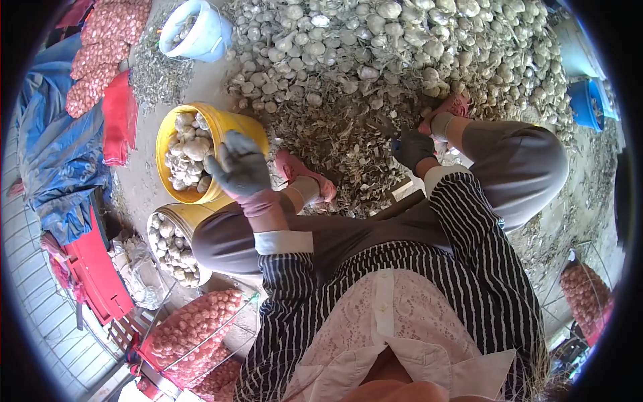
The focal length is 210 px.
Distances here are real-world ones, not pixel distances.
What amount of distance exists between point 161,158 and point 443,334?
30.94 inches

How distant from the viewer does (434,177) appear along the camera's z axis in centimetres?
35.2

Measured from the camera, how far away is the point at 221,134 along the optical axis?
0.449 m

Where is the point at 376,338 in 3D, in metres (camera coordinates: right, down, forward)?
(0.064, 0.153, 0.180)

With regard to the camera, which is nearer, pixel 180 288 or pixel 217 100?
pixel 217 100

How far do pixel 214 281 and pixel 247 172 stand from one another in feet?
3.428

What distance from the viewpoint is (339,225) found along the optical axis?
0.493m

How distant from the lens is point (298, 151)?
695mm

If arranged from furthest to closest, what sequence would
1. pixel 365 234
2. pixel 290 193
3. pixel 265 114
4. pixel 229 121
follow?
pixel 265 114, pixel 290 193, pixel 229 121, pixel 365 234

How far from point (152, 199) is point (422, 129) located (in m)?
1.495

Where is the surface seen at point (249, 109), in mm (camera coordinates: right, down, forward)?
(-266, -347, 714)

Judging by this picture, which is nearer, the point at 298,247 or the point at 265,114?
the point at 298,247

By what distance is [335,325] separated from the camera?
223mm

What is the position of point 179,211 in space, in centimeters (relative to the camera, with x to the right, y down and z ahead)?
(-44.9, 4.0, 55.7)

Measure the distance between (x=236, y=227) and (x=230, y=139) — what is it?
18.2 cm

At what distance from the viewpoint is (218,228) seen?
0.399 m

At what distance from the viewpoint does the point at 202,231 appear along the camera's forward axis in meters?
0.393

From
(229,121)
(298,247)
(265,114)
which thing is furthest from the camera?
(265,114)

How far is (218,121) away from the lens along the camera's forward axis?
45.3cm

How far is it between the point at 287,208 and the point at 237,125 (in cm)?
28.9

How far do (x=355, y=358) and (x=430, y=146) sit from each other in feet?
1.528

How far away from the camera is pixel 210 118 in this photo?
0.441 m
